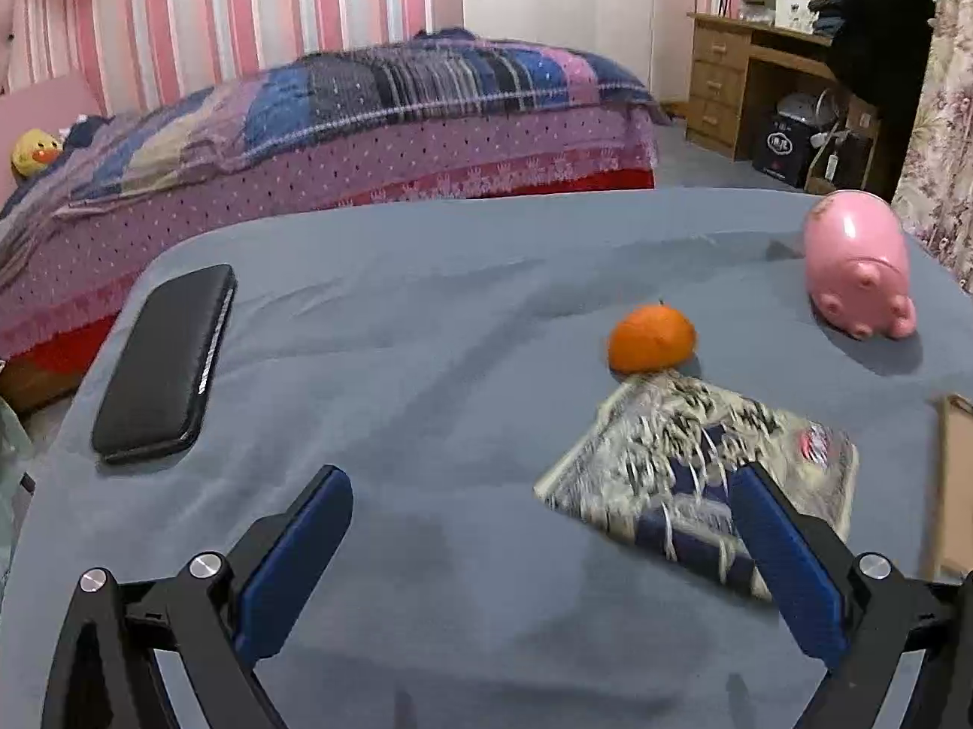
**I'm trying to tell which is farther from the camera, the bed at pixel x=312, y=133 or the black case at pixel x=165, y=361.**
the bed

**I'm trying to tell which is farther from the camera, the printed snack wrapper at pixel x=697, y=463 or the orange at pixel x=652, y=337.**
the orange

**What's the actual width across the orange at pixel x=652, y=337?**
approx. 4.4cm

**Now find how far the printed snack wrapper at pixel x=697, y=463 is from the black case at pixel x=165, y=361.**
approx. 28.5cm

